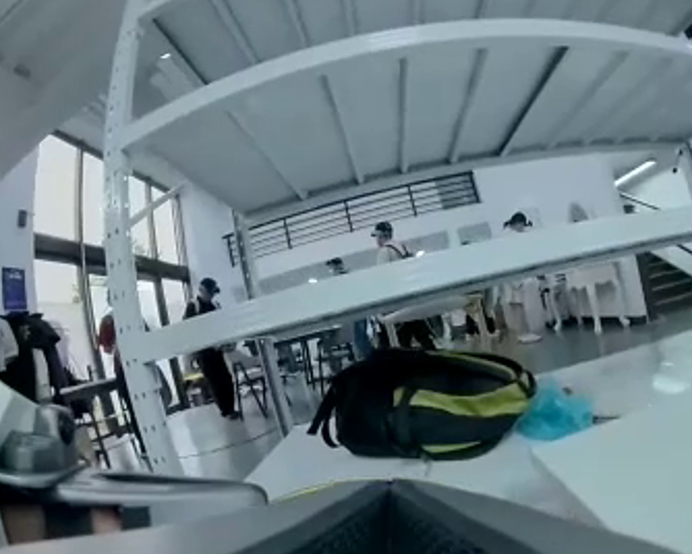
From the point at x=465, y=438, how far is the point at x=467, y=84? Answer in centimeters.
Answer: That's roughly 77.5 centimetres.
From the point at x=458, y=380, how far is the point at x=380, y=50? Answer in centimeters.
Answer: That's roughly 62.9 centimetres.
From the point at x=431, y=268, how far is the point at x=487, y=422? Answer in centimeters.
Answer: That's roughly 30.6 centimetres.
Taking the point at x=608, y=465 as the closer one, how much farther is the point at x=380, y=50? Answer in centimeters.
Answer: The point at x=380, y=50 is farther by 30.8 centimetres.
